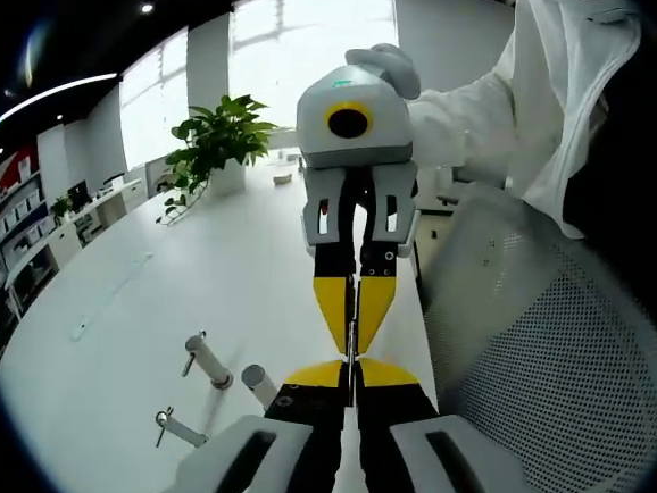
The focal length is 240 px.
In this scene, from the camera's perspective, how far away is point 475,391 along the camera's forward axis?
167 millimetres

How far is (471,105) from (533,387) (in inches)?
11.60

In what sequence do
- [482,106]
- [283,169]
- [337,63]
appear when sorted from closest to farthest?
[482,106] → [283,169] → [337,63]

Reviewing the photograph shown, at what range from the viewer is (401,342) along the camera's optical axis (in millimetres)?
240

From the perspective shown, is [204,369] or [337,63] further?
[337,63]

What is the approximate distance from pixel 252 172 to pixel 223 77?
1921 millimetres

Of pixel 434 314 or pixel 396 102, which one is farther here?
pixel 434 314

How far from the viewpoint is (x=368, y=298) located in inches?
5.34

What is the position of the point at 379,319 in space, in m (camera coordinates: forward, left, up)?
(0.131, -0.029, -0.042)

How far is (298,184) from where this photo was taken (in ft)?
2.658

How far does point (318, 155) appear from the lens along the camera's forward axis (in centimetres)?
15.5

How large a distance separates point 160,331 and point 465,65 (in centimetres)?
277.0

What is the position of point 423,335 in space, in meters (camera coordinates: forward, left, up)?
(0.243, -0.106, -0.101)

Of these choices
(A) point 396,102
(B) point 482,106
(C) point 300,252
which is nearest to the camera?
(A) point 396,102

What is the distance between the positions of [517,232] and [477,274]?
66 millimetres

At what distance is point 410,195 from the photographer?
151mm

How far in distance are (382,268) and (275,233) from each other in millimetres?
384

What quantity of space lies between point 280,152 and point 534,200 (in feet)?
4.741

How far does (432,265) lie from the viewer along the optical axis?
0.312m

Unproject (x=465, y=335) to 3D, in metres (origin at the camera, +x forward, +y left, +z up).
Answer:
(0.218, -0.148, -0.096)

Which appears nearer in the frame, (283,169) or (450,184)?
(283,169)

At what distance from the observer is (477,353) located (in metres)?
0.191

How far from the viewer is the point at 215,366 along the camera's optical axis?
191mm
